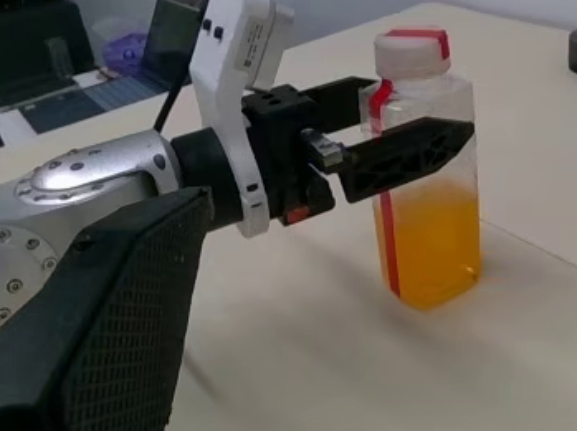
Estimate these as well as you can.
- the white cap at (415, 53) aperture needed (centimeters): 4
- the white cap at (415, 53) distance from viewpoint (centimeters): 31
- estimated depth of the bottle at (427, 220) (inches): 14
